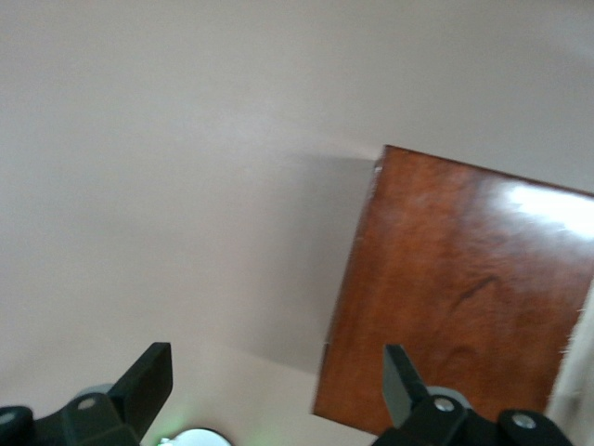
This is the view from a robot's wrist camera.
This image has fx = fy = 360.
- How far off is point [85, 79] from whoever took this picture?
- around 68.8 centimeters
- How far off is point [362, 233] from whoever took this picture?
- around 42.6 centimeters
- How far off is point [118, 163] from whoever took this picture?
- around 69.2 centimeters
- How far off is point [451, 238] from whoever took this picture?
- around 40.9 centimeters
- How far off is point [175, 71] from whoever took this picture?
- around 65.9 centimeters
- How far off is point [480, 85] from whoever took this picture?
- around 58.3 centimeters
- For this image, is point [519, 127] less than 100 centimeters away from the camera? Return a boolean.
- true
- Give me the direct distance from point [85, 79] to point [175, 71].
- around 18.7 centimeters
